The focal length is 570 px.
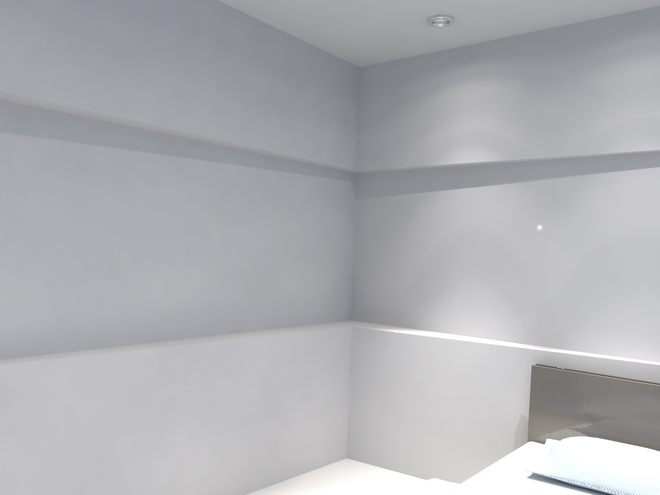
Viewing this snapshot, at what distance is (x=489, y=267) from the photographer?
3.58m

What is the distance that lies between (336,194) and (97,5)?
2.01 meters

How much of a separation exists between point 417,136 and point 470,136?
15.0 inches

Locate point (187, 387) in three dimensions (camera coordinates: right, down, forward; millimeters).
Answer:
(-740, 726, 2975)

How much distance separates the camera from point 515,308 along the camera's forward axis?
3.46m

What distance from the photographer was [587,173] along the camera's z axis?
3219 mm

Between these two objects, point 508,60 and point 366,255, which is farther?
point 366,255

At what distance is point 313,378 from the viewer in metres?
3.66

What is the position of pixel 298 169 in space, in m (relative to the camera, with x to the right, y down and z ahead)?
(-0.21, -0.52, 3.80)

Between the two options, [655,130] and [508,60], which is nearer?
[655,130]

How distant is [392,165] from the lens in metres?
3.95

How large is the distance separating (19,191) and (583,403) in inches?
115

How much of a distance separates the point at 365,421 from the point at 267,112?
6.92ft

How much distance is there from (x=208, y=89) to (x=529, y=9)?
1.78m

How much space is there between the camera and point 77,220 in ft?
8.74

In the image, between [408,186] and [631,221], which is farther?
[408,186]

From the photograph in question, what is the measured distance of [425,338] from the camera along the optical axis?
3.61 metres

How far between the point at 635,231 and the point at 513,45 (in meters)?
1.31

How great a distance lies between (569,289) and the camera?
326 centimetres

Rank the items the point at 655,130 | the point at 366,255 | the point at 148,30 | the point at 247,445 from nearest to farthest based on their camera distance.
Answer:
the point at 148,30 < the point at 655,130 < the point at 247,445 < the point at 366,255

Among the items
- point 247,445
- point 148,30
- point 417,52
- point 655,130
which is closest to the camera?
point 148,30

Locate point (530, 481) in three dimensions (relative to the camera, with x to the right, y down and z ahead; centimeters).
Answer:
(89, 104, 255)

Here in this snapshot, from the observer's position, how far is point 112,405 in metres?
2.68
